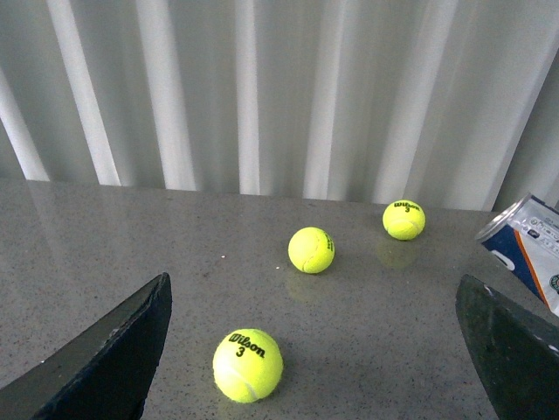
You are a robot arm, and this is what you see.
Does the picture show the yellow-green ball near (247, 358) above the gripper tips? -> No.
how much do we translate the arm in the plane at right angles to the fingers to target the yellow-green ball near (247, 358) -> 37 mm left / 202 mm down.
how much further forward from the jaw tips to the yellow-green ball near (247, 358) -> 132 mm.
